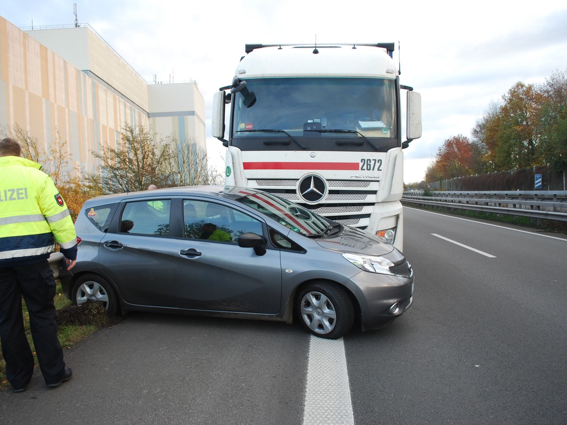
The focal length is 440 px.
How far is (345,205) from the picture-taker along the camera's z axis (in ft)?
20.8

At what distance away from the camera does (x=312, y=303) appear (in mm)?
4349

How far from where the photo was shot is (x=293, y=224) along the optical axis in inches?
187

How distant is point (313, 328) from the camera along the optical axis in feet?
14.4

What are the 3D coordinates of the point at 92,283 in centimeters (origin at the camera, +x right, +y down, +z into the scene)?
(-219, 82, 504)

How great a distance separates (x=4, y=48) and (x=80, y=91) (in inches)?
512

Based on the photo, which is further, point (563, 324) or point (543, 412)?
point (563, 324)

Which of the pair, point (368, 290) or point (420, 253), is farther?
point (420, 253)

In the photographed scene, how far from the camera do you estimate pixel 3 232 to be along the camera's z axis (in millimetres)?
3247

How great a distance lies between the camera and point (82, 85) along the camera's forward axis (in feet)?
151

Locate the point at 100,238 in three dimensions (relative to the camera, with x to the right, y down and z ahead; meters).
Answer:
(-2.11, 0.30, 5.04)

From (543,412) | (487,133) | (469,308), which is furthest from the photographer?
(487,133)

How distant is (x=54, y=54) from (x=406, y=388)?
4545cm

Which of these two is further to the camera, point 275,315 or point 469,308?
point 469,308

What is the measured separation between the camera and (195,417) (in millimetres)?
2888

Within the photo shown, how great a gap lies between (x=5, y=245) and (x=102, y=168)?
15.1 meters

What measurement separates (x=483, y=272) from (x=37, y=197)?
6.69 metres

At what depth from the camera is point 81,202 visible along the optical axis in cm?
1523

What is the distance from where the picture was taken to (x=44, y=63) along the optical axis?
3820cm

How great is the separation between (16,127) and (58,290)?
79.2 ft

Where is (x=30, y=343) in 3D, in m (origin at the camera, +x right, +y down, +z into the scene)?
(-2.52, 1.31, 4.37)

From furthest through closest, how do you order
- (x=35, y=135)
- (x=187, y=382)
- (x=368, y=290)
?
(x=35, y=135) → (x=368, y=290) → (x=187, y=382)

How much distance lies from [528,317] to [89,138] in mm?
49553
